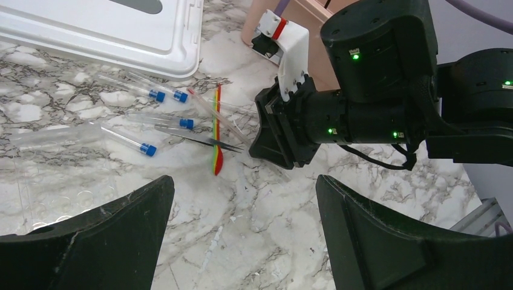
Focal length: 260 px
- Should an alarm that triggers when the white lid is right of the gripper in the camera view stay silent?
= yes
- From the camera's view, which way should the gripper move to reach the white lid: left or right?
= left
